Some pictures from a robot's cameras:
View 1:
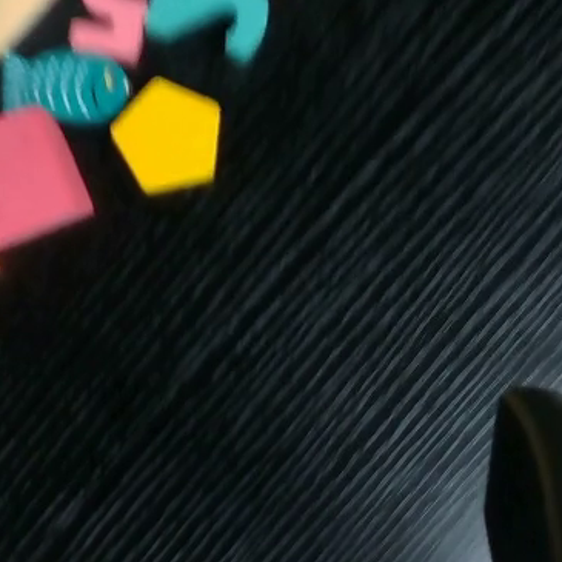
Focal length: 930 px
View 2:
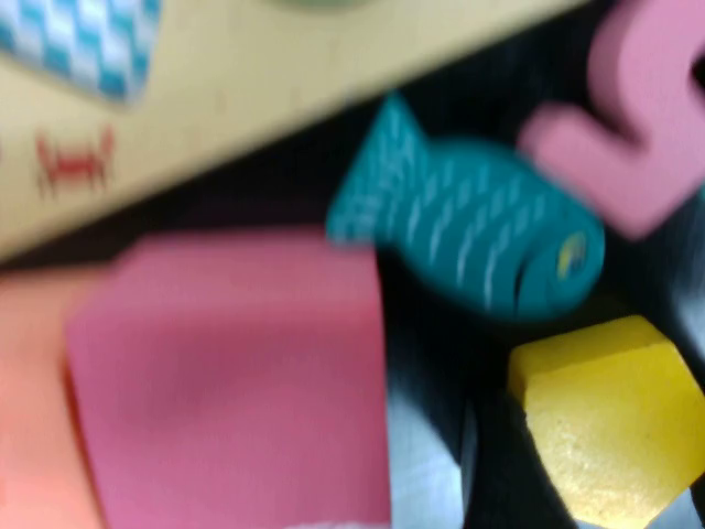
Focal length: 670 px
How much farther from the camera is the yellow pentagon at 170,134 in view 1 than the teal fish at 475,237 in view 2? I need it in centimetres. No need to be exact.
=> 20
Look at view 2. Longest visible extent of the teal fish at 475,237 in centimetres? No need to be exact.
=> 4
